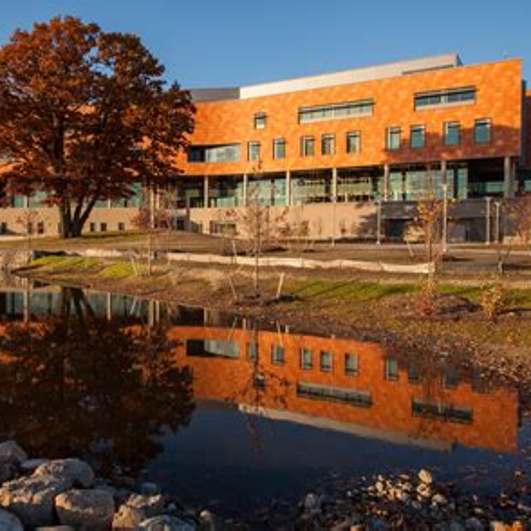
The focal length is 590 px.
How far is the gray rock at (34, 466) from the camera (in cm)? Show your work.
Opposite edges: (19, 464), (48, 463)
Real size ≈ 38.5 cm
Size in the image = √((48 − 19)² + (464 − 463)²) = 29 px
Distance = focal length × real size / size in the image = 590 × 38.5 / 29 = 783.3 cm
